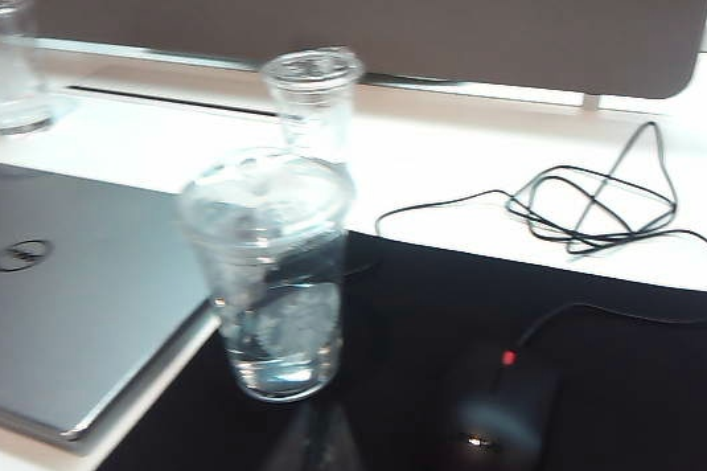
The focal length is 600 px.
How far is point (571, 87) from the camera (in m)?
0.717
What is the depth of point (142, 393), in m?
0.362
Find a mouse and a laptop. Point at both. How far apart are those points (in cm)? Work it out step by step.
Mouse: pixel (492, 414), depth ≈ 30.2 cm
Laptop: pixel (77, 279), depth ≈ 43.1 cm
Offset in the image plane ≈ 27.7 cm
Depth offset = 43.1 − 30.2 = 12.9 cm
Distance = √(offset in the image plane² + depth offset²) = √(27.7² + 12.9²) = 30.6 cm
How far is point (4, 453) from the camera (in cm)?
33.0
